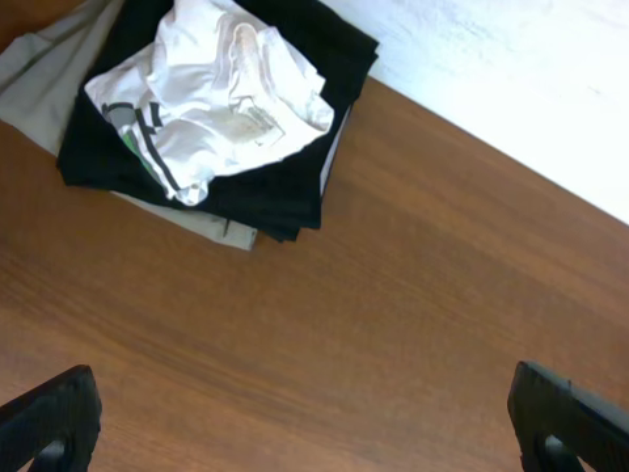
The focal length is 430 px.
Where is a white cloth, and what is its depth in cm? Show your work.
Position in the image: (211, 104)
Endpoints: (138, 155), (283, 41)
Apparent span = √((283 - 138)² + (155 - 41)²) = 184 px
True span ≈ 17.7 cm
Depth = focal length × true span / apparent span = 430 × 17.7 / 184 = 41.4 cm
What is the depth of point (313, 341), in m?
0.451
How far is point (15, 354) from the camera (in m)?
0.377
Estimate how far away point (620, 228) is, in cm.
60.3
